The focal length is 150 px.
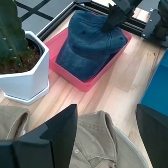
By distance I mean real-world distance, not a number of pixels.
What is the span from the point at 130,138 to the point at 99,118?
0.10 meters

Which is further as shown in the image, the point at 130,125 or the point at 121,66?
the point at 121,66

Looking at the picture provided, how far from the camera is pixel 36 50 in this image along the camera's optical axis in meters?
0.37

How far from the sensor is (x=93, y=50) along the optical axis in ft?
1.37

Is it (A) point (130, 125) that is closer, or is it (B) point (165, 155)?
(B) point (165, 155)

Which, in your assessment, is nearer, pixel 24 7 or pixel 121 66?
pixel 121 66

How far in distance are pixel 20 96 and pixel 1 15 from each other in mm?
219

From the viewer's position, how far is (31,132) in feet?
0.22

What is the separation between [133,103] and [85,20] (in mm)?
292

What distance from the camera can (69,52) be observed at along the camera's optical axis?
17.90 inches

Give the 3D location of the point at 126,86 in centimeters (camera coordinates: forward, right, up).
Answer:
(47.5, 13.5, -0.8)

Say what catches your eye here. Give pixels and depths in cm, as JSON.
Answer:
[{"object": "pink tray", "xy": [83, 84], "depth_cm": 40.3}]

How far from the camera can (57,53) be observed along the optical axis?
511 millimetres

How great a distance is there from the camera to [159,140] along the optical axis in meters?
0.07

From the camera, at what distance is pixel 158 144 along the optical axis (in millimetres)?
74

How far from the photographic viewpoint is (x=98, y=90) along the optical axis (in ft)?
1.51

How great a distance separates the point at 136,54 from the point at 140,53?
1.9cm

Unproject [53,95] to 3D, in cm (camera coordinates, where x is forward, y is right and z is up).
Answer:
(44.5, -8.6, -3.2)
